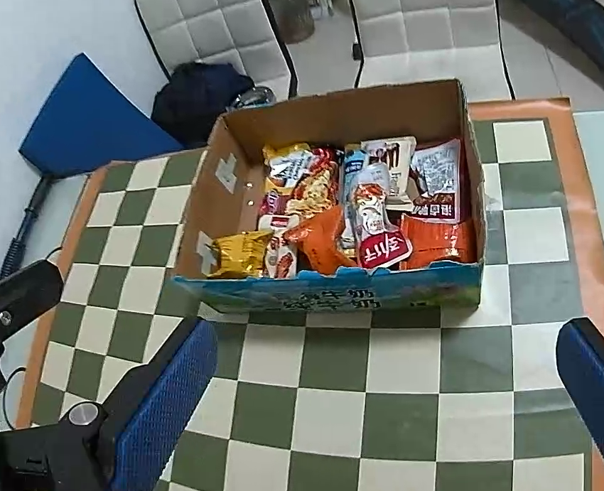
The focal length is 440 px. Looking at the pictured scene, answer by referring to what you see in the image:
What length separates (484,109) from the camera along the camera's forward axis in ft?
1.906

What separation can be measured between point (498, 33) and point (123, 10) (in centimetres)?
110.0

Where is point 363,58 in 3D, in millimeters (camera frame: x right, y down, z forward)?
(169, -547, 1189)

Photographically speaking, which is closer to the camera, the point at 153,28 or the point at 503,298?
the point at 503,298

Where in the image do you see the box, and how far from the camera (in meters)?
(339,295), 0.459 meters

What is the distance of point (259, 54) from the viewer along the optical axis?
4.028 ft

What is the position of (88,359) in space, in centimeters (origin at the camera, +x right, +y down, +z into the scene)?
(-34.5, 18.5, 62.4)

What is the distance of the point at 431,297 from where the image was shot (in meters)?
0.445

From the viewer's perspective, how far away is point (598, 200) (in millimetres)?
458

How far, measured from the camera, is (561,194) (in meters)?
0.480

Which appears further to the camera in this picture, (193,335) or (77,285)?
(77,285)

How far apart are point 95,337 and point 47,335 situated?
5.22 inches

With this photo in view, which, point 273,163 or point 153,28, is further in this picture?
point 153,28

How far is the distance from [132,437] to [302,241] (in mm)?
433

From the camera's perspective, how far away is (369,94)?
52.8 centimetres

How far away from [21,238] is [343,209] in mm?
713

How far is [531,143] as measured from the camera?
0.528 metres

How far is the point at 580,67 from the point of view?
1424 mm
